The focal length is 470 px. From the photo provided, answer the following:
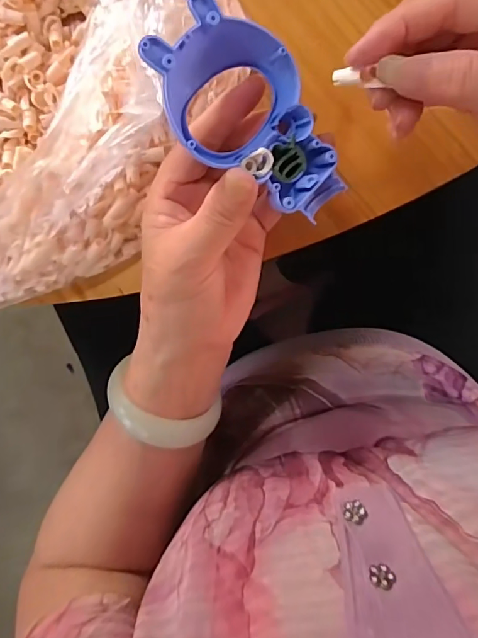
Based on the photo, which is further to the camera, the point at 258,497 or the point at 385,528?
the point at 258,497

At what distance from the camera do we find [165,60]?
171 millimetres

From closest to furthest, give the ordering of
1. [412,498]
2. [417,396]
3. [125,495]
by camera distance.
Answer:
[412,498], [125,495], [417,396]

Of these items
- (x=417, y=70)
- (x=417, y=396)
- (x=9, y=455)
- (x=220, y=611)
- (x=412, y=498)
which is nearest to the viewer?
(x=417, y=70)

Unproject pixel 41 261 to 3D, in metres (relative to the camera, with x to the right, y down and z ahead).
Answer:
(-0.112, -0.034, 0.257)

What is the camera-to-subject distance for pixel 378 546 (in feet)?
0.779

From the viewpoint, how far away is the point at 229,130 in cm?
21.7

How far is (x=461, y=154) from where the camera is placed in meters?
0.266

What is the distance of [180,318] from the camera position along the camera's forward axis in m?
0.229

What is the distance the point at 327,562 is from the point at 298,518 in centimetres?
2.4

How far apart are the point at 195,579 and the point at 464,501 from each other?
135 mm

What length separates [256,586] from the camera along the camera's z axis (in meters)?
0.232

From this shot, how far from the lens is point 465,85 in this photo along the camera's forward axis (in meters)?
0.172

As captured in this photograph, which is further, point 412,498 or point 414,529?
point 412,498

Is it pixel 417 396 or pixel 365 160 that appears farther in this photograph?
pixel 417 396

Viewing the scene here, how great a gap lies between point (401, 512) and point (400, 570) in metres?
0.027

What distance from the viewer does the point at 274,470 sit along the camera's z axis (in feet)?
0.941

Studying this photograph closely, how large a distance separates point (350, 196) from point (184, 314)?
0.123 metres

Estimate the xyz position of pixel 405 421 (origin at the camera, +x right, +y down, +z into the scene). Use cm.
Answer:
(10.9, 6.5, 33.1)

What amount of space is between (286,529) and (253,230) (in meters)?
0.152

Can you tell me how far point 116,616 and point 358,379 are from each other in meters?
0.221

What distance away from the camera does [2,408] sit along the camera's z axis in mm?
1173

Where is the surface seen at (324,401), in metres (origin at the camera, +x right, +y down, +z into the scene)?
(0.062, 0.058, 0.364)
